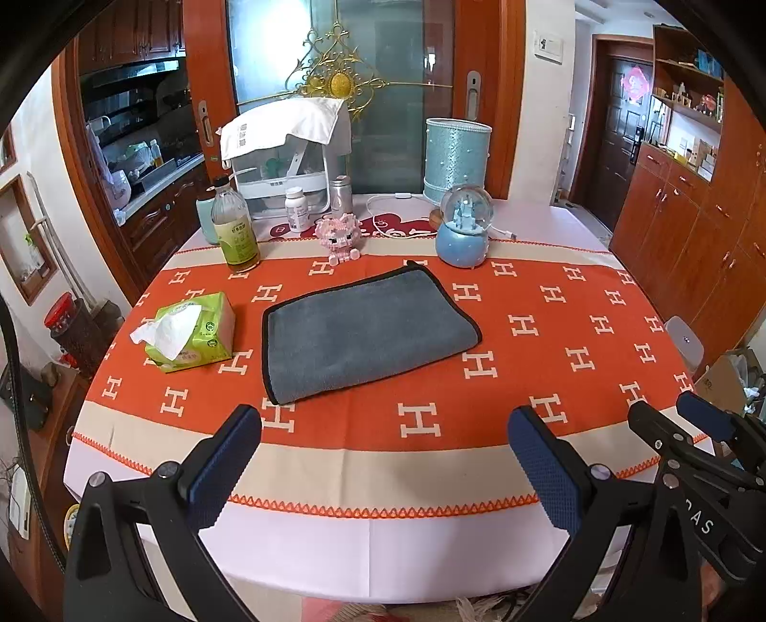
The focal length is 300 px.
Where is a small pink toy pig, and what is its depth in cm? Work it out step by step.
Location: (339, 234)
Edge pixels: (320, 243), (360, 231)
Size in the image = sqrt((360 - 320)^2 + (243 - 231)^2) = 42 px
Actual size: about 7.9 cm
Distance from the camera = focal length * actual size / size in the image = 300 * 7.9 / 42 = 56.4 cm
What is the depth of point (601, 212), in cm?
230.5
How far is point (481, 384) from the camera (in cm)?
36.3
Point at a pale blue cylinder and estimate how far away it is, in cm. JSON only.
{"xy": [456, 143], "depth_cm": 47.1}
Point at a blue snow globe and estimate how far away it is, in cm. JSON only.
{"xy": [467, 206], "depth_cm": 46.9}
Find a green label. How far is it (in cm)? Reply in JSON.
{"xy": [238, 238], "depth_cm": 48.7}
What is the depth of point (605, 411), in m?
0.315
